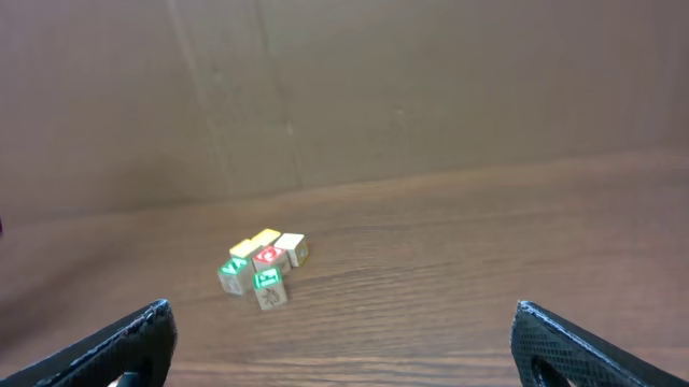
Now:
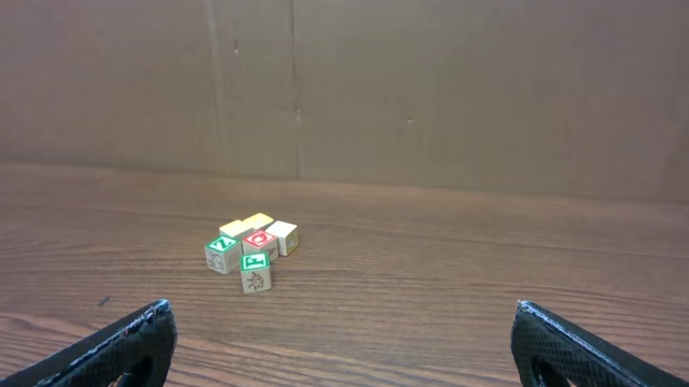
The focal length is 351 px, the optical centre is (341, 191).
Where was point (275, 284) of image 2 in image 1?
[290, 296]
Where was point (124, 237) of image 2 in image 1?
[141, 275]
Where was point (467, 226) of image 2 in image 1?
[474, 205]
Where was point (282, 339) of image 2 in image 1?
[304, 349]
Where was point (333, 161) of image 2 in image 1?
[331, 165]
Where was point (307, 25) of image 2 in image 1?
[280, 37]
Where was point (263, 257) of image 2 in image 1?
[274, 272]
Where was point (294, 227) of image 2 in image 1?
[301, 237]
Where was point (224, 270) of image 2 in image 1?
[240, 291]
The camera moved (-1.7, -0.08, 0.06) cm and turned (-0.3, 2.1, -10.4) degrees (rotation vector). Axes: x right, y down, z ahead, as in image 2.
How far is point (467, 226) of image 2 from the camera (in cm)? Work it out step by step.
In image 1: (474, 205)
Lens distortion: small
Corrected for the turn = (474, 205) rotated by (0.3, -2.1, 10.4) degrees = (455, 225)
Shift in x = 455 - 467 = -12 px
Pixels from centre = 455 - 341 = 114 px
Depth = (focal length * move right - pixels from centre * move ahead) / shift = (351 * (-1.7) - 114 * 0.06) / (-12) = (-596.7 - 6.84) / (-12) = -603.54 / (-12) = 50.3 cm
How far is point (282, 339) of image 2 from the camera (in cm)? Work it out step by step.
In image 1: (304, 349)
Lens distortion: small
Corrected for the turn = (304, 349) rotated by (0.3, -2.1, 10.4) degrees = (263, 337)
Shift in x = 263 - 282 = -19 px
Pixels from centre = 263 - 341 = -78 px
Depth = (focal length * move right - pixels from centre * move ahead) / shift = (351 * (-1.7) - (-78) * 0.06) / (-19) = (-596.7 - (-4.68)) / (-19) = -592.02 / (-19) = 31.2 cm
